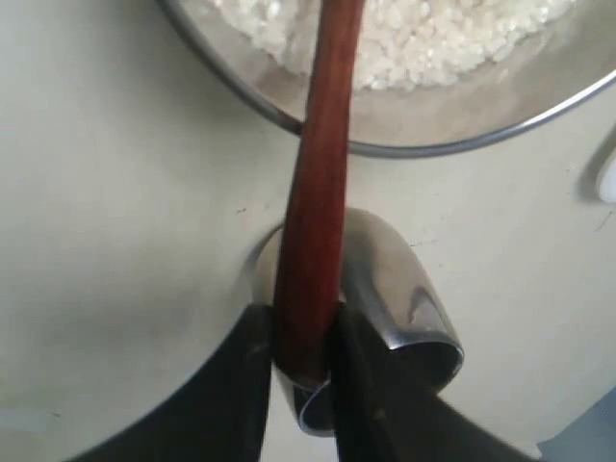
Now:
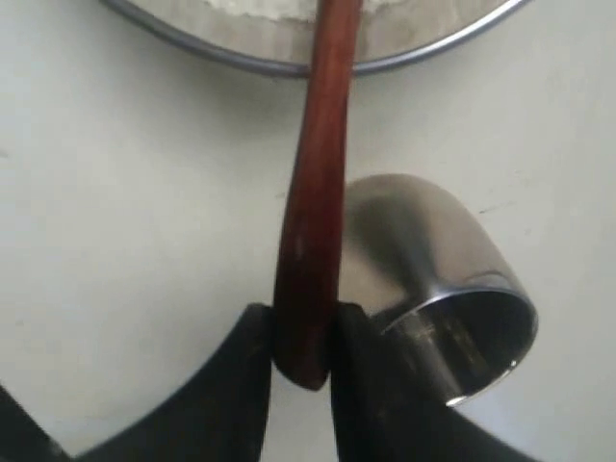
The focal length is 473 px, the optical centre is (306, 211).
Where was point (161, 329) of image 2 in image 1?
[78, 324]
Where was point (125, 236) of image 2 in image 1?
[66, 229]
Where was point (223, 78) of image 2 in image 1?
[219, 92]
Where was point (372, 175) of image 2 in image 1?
hidden
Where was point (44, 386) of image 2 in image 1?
out of view
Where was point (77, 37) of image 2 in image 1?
[73, 20]
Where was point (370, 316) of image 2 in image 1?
hidden
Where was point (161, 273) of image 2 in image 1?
[95, 270]
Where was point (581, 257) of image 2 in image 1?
[473, 290]
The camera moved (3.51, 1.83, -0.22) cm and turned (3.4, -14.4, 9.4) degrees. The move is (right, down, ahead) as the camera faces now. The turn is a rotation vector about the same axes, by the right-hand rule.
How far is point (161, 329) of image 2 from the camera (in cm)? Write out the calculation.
Match in image 1: (78, 324)
Lens distortion: small
Corrected for the turn = (78, 324) rotated by (-3.4, 14.4, -9.4) degrees = (230, 369)
Parallax in x = 230 - 161 = 69 px
Pixels from centre = 230 - 306 = -76 px
Depth = (focal length * move right - pixels from centre * move ahead) / parallax = (473 * 3.51 - (-76) * (-0.22)) / 69 = (1660.23 - 16.72) / 69 = 1643.51 / 69 = 23.8 cm
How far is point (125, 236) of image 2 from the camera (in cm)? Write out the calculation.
Match in image 1: (66, 229)
Lens distortion: small
Corrected for the turn = (66, 229) rotated by (-3.4, 14.4, -9.4) degrees = (207, 281)
Parallax in x = 207 - 125 = 82 px
Pixels from centre = 207 - 306 = -99 px
Depth = (focal length * move right - pixels from centre * move ahead) / parallax = (473 * 3.51 - (-99) * (-0.22)) / 82 = (1660.23 - 21.78) / 82 = 1638.45 / 82 = 20.0 cm
